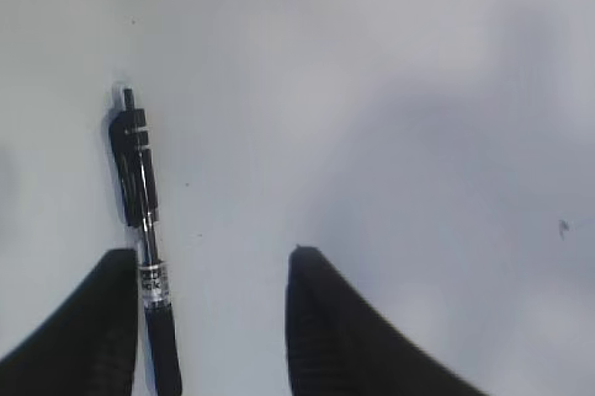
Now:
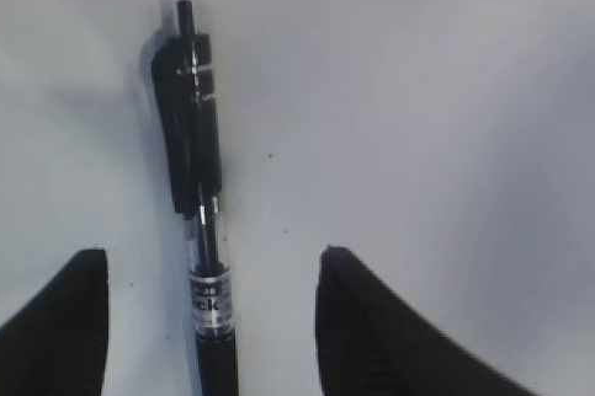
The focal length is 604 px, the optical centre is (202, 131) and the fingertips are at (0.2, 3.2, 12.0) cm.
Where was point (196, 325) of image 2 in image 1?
[144, 300]
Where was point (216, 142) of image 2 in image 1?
[152, 175]
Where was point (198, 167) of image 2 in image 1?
[141, 192]
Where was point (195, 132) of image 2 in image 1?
[138, 169]
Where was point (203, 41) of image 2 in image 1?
[140, 112]
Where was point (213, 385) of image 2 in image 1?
[158, 343]
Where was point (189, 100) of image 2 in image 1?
[133, 149]
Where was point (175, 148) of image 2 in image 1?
[125, 180]
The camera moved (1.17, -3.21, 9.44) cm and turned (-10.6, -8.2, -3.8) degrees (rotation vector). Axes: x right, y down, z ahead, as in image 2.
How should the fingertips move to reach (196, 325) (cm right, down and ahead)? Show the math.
Match in image 1: (144, 300)
Lens distortion: small
With the camera's turn undone = (144, 300) rotated by (10.6, 8.2, 3.8) degrees = (224, 182)
Parallax in y = 182 − 325 = -143 px
Pixels from centre = 182 − 131 = 51 px
Depth = (focal length × move down − pixels from centre × move ahead) / parallax = (604 × (-3.21) − 51 × 9.44) / (-143) = (-1938.84 − 481.44) / (-143) = -2420.28 / (-143) = 16.9 cm
Right of the camera = (x − centre x) × depth / focal length = (196 − 202) × 16.9 / 604 = -0.2 cm
Down from the camera = (y − centre y) × depth / focal length = (325 − 131) × 16.9 / 604 = 5.4 cm
Offset = (right, down, depth) − fingertips = (-0.2, 5.4, 16.9) − (0.2, 3.2, 12.0) = (-0.4, 2.2, 4.9) cm
Would the fingertips close on that exact spot? no
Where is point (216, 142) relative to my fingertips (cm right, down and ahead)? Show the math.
Match in image 1: (152, 175)
Lens distortion: small
With the camera's turn undone = (152, 175) rotated by (10.6, 8.2, 3.8) degrees = (240, 62)
Parallax in y = 62 − 142 = -80 px
Pixels from centre = 62 − 131 = -69 px
Depth = (focal length × move down − pixels from centre × move ahead) / parallax = (604 × (-3.21) − (-69) × 9.44) / (-80) = (-1938.84 − (-651.36)) / (-80) = -1287.48 / (-80) = 16.1 cm
Right of the camera = (x − centre x) × depth / focal length = (216 − 202) × 16.1 / 604 = 0.4 cm
Down from the camera = (y − centre y) × depth / focal length = (142 − 131) × 16.1 / 604 = 0.3 cm
Offset = (right, down, depth) − fingertips = (0.4, 0.3, 16.1) − (0.2, 3.2, 12.0) = (0.2, -2.9, 4.1) cm
Would the fingertips close on that exact spot? no
